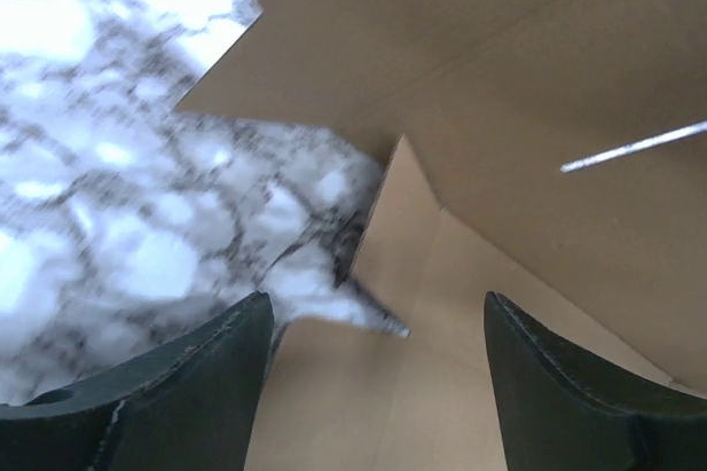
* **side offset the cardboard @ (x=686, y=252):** right 13.1 cm
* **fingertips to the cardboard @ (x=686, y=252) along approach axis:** 5.0 cm
